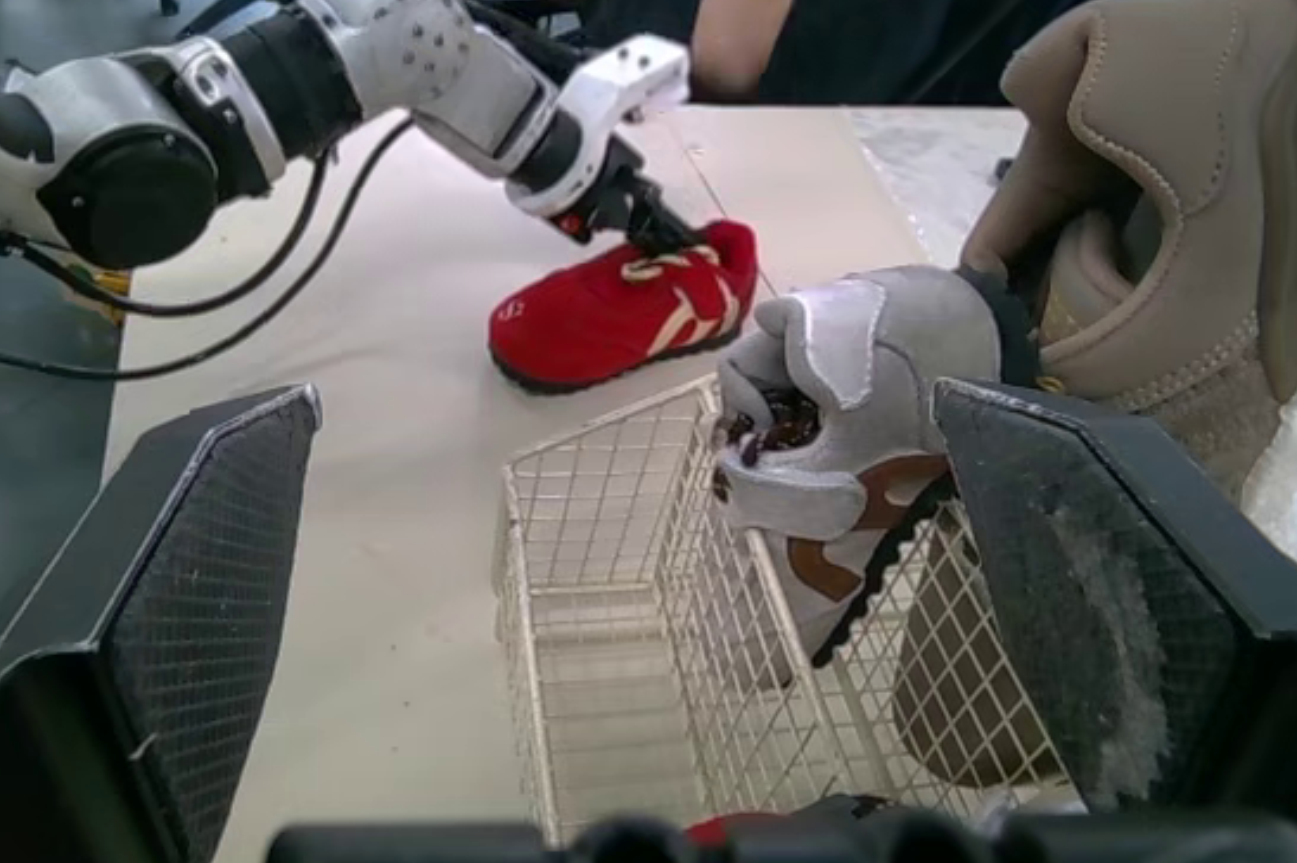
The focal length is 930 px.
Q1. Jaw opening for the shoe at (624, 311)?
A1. 6.4 cm.

